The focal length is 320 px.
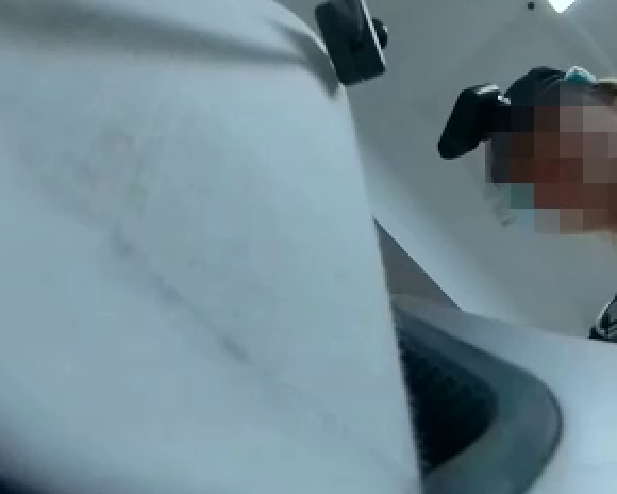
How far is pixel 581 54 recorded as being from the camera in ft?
4.715

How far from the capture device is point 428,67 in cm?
208.0

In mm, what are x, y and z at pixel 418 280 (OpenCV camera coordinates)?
(526, 178, 1562)

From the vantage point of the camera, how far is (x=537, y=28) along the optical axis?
4.965ft

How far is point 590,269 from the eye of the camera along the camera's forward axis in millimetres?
2230

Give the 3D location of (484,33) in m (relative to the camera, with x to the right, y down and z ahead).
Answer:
(1.269, -1.487, 1.728)

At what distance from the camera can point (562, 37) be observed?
144.8cm

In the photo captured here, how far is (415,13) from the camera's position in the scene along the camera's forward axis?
1.887m

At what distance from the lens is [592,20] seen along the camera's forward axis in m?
1.250

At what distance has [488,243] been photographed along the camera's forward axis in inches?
87.65

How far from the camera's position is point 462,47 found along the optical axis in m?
1.869
